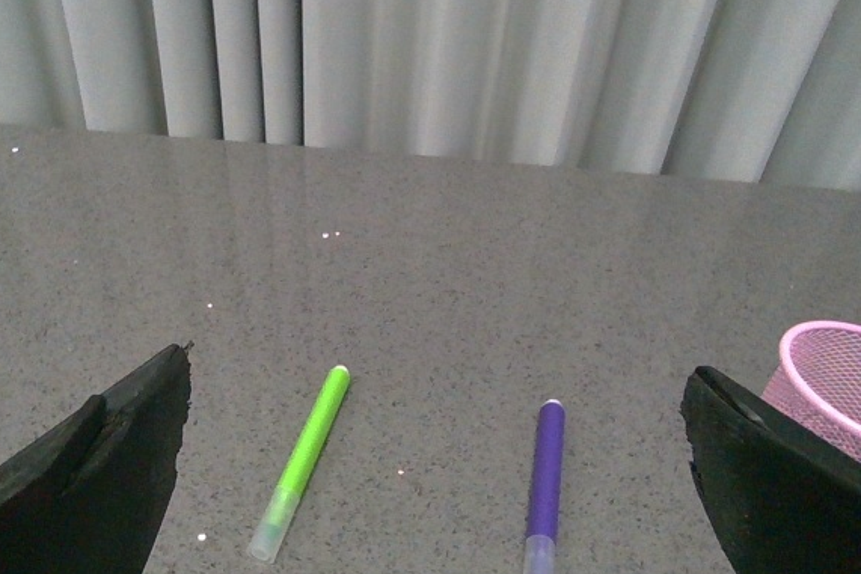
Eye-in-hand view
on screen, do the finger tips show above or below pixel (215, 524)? In the frame, the finger tips are above pixel (215, 524).
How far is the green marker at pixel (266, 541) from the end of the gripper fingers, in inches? 10.2 inches.
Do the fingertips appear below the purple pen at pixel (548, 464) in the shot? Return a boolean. False.
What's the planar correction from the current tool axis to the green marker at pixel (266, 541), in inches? Shift 2.6 inches to the left and 8.8 inches down.
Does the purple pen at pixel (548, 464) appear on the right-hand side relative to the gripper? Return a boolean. True
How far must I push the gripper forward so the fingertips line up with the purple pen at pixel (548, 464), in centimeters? Something like 16.0 centimeters.
